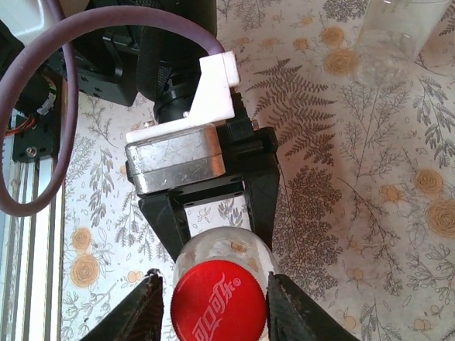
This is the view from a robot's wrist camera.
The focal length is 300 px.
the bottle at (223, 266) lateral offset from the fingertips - right 0.3 centimeters
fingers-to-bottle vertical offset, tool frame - up 1.0 centimeters
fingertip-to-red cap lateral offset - right 0.1 centimeters
